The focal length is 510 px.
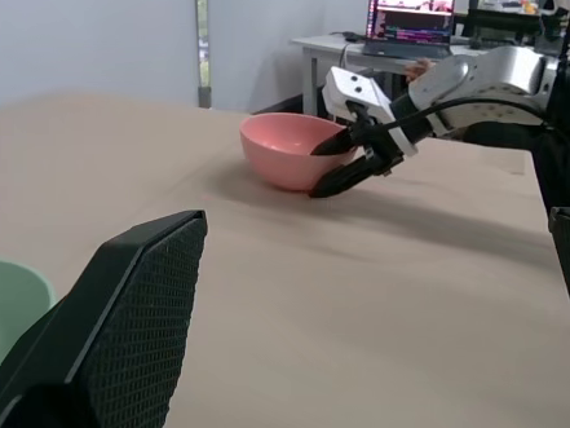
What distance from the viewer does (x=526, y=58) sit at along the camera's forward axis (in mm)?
395

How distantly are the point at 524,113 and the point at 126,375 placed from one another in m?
0.41

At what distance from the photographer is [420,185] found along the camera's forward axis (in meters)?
0.54

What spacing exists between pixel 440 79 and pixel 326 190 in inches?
5.99

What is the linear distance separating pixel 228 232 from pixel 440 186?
0.24 metres

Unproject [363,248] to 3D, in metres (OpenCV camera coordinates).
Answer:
(0.067, 0.029, 0.428)

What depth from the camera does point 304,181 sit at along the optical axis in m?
0.51

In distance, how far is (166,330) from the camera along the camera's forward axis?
8.3 centimetres

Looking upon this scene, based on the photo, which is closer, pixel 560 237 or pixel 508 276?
pixel 560 237

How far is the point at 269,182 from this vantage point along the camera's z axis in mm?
540

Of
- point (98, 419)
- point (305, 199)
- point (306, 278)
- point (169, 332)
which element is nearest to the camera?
point (98, 419)

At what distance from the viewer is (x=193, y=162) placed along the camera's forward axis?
606 millimetres

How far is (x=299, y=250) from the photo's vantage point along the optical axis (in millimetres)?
427

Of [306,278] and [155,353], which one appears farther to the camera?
[306,278]

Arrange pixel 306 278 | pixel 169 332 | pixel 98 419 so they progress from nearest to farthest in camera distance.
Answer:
pixel 98 419 < pixel 169 332 < pixel 306 278

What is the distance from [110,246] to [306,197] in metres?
0.44

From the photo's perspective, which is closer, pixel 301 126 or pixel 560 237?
pixel 560 237

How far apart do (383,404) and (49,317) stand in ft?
0.82

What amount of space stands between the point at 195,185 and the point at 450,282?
284 millimetres

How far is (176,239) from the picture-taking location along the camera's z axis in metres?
0.09

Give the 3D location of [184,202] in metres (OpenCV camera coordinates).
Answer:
(-0.098, -0.012, 0.511)

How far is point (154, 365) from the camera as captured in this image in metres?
0.08

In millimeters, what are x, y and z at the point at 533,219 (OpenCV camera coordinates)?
(242, 5, 477)
